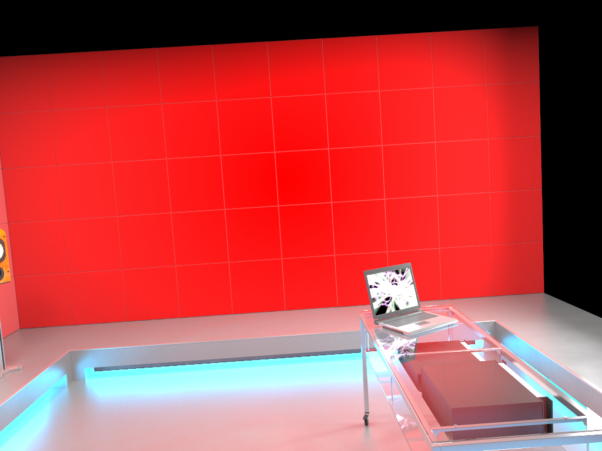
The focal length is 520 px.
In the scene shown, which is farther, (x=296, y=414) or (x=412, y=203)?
(x=412, y=203)

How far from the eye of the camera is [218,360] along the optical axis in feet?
14.3

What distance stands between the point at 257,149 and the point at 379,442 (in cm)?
283

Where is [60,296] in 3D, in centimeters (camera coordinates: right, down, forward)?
(-226, 67, 488)

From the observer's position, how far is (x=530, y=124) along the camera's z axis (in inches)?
192

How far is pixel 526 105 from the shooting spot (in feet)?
15.9

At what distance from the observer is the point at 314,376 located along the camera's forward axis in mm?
3923

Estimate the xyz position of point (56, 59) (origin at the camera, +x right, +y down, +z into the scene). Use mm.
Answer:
(-2200, -1501, 4695)

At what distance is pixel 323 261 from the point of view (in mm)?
4925

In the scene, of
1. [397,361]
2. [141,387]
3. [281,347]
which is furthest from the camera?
[281,347]

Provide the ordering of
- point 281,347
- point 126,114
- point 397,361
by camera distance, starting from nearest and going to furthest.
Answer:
point 397,361 → point 281,347 → point 126,114

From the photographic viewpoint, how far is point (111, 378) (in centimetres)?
415

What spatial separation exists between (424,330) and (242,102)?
117 inches

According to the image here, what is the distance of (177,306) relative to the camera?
4.92 meters

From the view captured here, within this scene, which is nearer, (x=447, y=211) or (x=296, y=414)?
(x=296, y=414)

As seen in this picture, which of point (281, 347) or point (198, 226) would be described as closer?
point (281, 347)

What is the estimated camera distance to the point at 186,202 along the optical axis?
4840mm

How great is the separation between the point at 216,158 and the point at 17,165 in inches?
71.1

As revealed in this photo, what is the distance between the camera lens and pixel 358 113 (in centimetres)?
481

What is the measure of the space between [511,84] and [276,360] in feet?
10.8

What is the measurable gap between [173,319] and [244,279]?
2.50ft

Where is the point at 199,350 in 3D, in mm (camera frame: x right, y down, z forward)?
(-808, 1000, 4154)

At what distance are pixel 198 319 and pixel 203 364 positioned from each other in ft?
2.00
